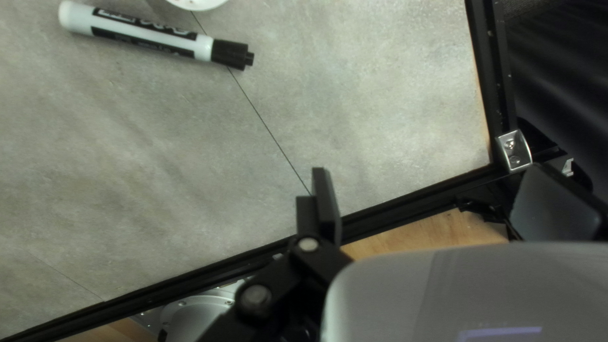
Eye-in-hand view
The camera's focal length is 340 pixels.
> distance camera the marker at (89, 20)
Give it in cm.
Its depth is about 19.9 cm.
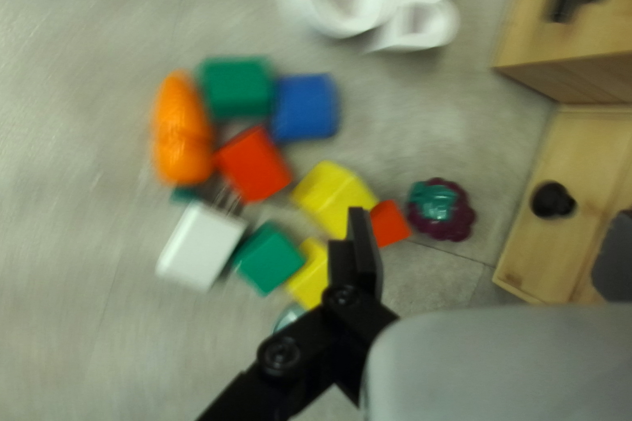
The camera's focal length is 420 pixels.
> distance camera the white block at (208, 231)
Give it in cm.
Its depth is about 27.5 cm.
